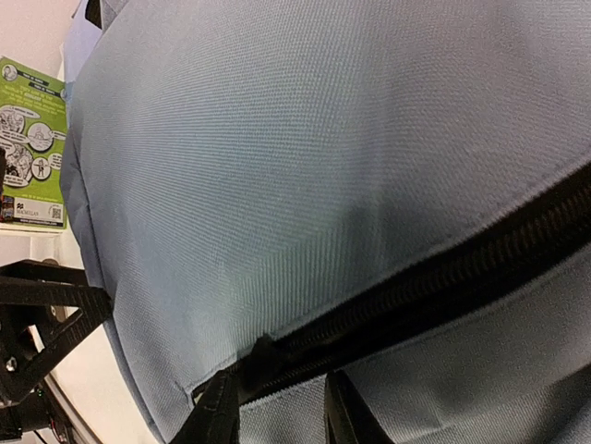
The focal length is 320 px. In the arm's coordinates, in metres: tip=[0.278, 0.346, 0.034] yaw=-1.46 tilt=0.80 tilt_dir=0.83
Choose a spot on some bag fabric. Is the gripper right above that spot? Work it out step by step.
Bag fabric: pixel (270, 156)
Going straight down, the gripper lands at: (295, 381)
Gap right in the picture ≈ -0.003 m
Gap up in the picture ≈ 0.072 m
Picture right, in the arm's axes = (cos(yaw), sin(yaw)) = (cos(-1.46), sin(-1.46)) = (0.111, -0.994)
Picture up, in the arm's axes = (-sin(yaw), cos(yaw)) = (0.994, 0.111)
Move = gap right × picture right + gap up × picture up = -0.003 × (0.111, -0.994) + 0.072 × (0.994, 0.111) = (0.071, 0.011) m
New position = tip + move = (0.278, 0.346) + (0.071, 0.011) = (0.349, 0.357) m
Length of the move = √(0.071² + 0.011²) = 0.072 m
Lined up (within 0.02 m)? 0.072 ≥ 0.02, so no
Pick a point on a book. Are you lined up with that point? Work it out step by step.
Book: pixel (33, 127)
Going straight down, the gripper lands at: (295, 381)
Gap right in the picture ≈ -0.349 m
Gap up in the picture ≈ 0.186 m
Picture right, in the arm's axes = (cos(yaw), sin(yaw)) = (cos(-1.46), sin(-1.46)) = (0.111, -0.994)
Picture up, in the arm's axes = (-sin(yaw), cos(yaw)) = (0.994, 0.111)
Move = gap right × picture right + gap up × picture up = -0.349 × (0.111, -0.994) + 0.186 × (0.994, 0.111) = (0.146, 0.368) m
New position = tip + move = (0.278, 0.346) + (0.146, 0.368) = (0.424, 0.714) m
Length of the move = √(0.146² + 0.368²) = 0.396 m
Lined up (within 0.02 m)? 0.396 ≥ 0.02, so no
